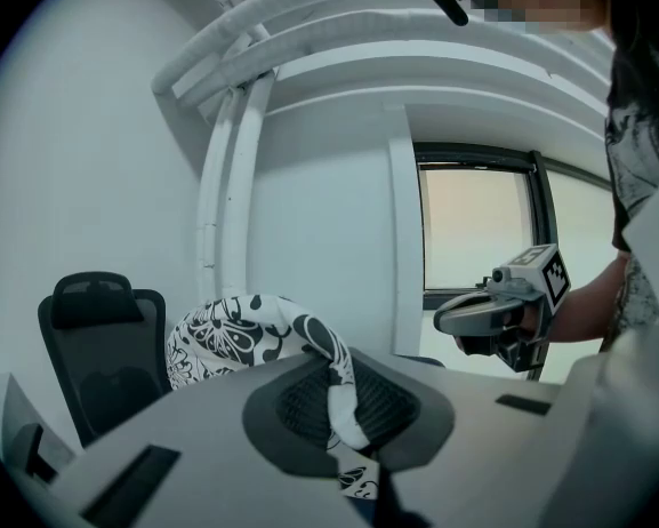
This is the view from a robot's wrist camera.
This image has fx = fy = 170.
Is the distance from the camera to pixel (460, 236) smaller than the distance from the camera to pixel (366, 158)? No.
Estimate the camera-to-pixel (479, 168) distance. 71 cm.
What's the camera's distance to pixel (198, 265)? 58 cm.
